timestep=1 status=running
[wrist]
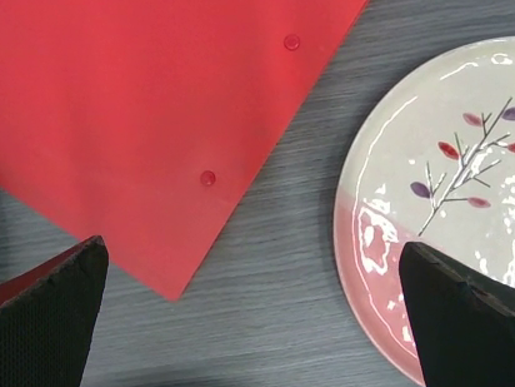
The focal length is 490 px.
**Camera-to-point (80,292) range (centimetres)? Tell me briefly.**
Depth: 12.9 centimetres.

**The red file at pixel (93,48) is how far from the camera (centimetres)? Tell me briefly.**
Approximately 27.9 centimetres.

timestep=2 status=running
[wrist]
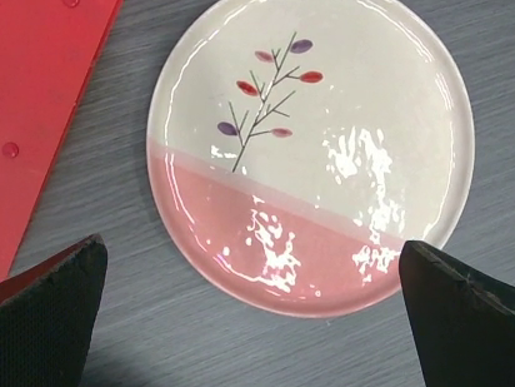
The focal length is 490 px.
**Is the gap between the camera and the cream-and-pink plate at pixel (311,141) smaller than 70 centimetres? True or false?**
true

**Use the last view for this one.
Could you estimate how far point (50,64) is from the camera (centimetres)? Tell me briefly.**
26.2 centimetres from the camera.

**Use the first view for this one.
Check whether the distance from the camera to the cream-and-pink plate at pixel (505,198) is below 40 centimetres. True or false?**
true

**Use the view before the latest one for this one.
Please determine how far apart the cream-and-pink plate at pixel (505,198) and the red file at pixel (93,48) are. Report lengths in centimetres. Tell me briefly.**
Close to 24.9 centimetres.

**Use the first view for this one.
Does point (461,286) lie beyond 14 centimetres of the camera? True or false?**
false

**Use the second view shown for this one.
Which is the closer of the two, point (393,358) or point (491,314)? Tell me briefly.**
Point (491,314), it seems.

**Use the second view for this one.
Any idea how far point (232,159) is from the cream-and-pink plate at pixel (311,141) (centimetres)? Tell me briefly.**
Best guess: 5.1 centimetres.

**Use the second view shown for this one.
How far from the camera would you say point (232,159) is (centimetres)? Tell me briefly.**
29.7 centimetres.

